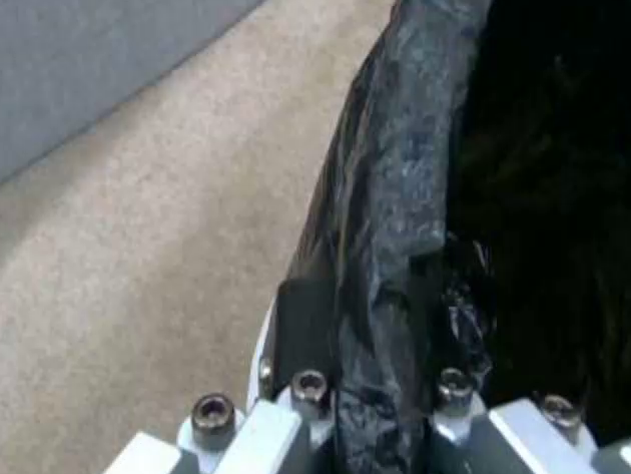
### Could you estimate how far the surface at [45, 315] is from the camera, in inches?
16.7

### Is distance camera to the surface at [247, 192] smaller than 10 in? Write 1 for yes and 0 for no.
0

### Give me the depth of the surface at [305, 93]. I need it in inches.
22.2

